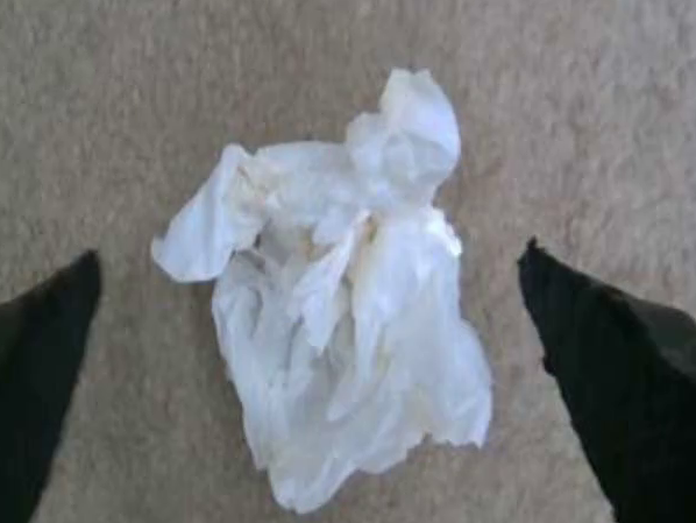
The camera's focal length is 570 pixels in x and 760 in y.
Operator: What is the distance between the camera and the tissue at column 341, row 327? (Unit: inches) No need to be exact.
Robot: Approximately 5 inches
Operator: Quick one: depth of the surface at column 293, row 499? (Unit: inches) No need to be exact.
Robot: Approximately 5 inches
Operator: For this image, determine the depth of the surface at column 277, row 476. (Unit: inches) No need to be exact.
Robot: Approximately 5 inches
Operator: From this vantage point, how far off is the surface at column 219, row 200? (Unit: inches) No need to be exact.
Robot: Approximately 5 inches
